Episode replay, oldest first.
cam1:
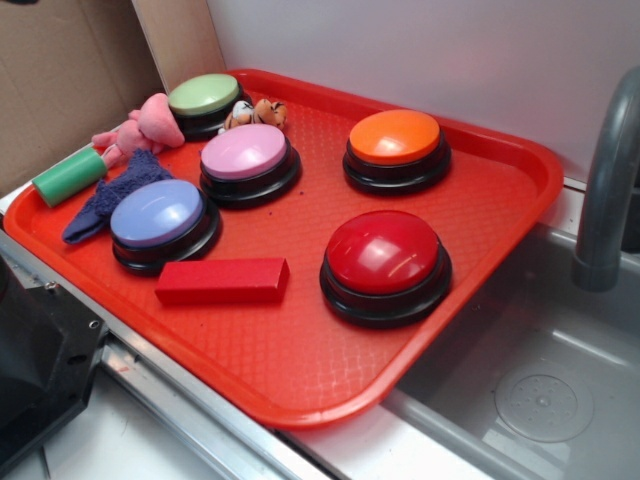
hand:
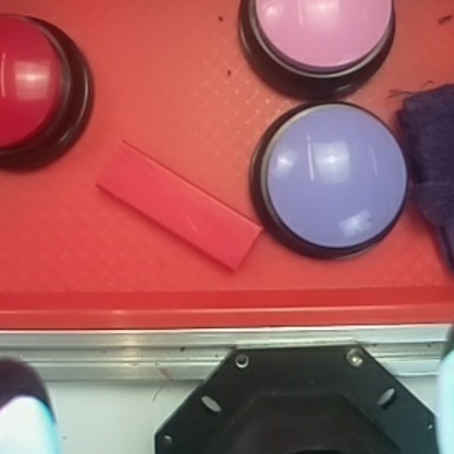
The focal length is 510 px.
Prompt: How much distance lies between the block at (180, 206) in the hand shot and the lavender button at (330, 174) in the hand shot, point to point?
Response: 0.081 meters

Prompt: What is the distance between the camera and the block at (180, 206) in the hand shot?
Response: 0.275 meters

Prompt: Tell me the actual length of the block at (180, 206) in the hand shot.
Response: 0.090 meters

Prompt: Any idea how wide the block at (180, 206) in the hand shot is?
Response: 0.027 meters

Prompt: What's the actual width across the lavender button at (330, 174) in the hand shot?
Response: 0.076 meters

